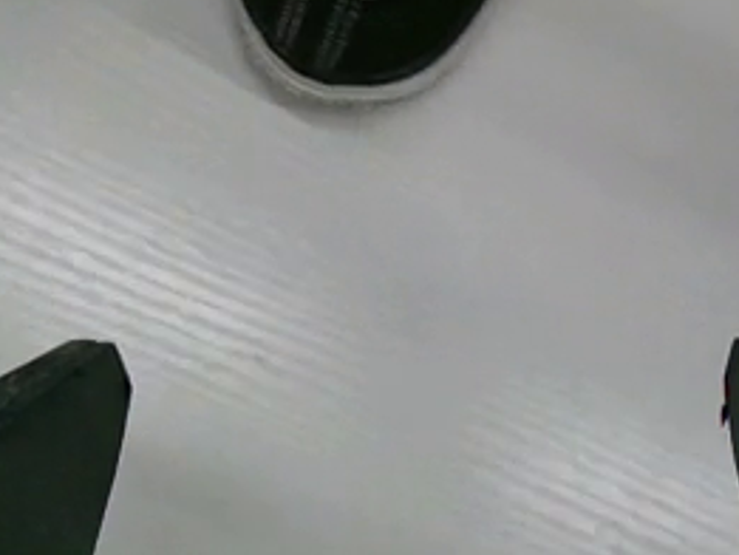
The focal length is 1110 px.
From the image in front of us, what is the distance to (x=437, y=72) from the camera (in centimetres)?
28.4

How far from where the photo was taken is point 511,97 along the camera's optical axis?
0.991 ft

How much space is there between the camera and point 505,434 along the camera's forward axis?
0.948 ft

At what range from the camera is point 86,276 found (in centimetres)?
27.9

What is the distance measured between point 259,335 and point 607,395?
93 millimetres

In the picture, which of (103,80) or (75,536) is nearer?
(75,536)

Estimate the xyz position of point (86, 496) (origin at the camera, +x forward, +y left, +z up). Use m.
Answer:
(0.143, 0.035, -0.027)

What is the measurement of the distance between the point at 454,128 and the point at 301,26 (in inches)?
2.58

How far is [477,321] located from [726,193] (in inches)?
3.24

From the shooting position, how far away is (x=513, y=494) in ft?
0.942

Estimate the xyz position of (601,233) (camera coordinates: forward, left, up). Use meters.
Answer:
(0.300, -0.064, 0.012)

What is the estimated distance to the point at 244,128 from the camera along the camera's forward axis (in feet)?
0.952

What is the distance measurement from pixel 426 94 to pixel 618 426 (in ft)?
0.338

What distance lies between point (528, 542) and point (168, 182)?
0.427ft

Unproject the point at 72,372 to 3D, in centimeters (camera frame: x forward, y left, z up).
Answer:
(13.7, 3.6, -1.1)

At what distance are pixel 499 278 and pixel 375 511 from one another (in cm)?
6.8

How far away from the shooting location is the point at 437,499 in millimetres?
284

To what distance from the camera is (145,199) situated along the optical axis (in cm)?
28.4

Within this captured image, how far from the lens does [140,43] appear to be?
0.289m

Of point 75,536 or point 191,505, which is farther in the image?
point 191,505

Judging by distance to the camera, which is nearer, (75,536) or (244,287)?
(75,536)
